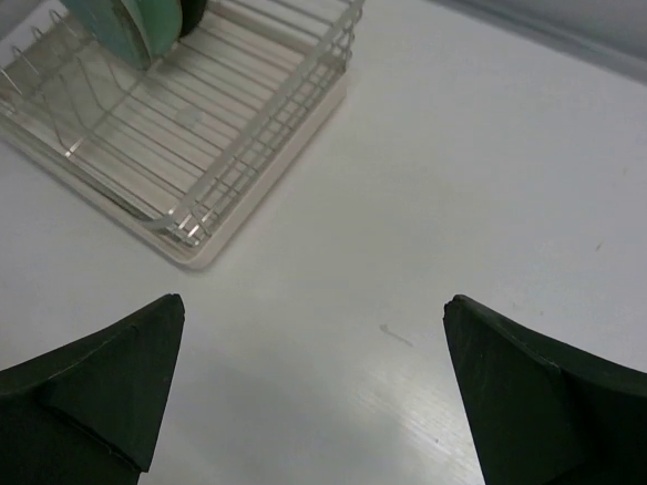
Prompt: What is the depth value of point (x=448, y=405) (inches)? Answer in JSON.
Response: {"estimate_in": 15.1}

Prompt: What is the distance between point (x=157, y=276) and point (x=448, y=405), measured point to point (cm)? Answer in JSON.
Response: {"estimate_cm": 31.2}

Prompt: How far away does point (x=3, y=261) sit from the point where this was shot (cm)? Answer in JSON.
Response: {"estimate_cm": 48.0}

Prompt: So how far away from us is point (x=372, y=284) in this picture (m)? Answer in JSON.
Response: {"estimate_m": 0.429}

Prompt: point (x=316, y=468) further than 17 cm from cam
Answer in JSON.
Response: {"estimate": true}

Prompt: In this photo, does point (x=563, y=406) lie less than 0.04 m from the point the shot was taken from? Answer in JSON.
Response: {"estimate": false}

